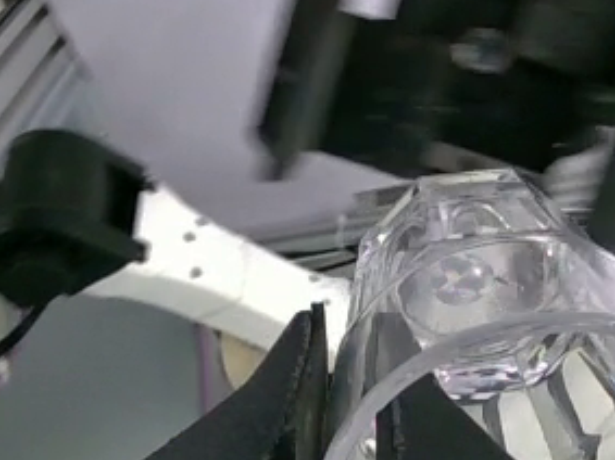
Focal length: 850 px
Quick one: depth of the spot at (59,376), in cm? I'd estimate 67.1 cm.
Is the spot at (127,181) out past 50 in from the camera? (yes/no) No.
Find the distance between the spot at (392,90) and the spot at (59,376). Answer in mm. Around 467 mm, point to point.
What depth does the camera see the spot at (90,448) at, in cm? 69.2 cm or so.
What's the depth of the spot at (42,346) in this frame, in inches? It's roughly 25.9 in from the lens.
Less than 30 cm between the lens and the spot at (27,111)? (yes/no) No.
